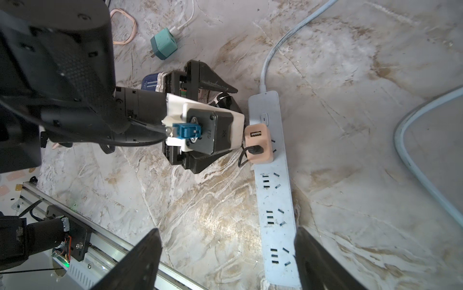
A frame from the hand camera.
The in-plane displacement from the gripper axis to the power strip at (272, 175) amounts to 5.7 cm to the right and 4.1 cm down.
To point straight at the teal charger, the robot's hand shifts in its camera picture up.
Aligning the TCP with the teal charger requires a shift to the left.
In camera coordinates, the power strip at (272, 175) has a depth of 21.1 cm.
